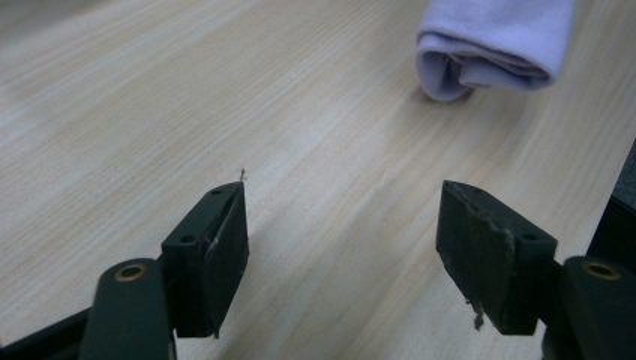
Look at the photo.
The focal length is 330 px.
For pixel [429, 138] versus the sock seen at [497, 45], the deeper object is pixel [429, 138].
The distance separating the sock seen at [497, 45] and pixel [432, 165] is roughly 5 centimetres.
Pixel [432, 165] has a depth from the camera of 14 centimetres.
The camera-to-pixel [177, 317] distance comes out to 7 centimetres.
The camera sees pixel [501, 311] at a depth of 7 centimetres.
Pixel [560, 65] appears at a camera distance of 11 centimetres.
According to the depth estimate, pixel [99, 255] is 11 centimetres from the camera.
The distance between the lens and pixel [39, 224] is 11 centimetres.
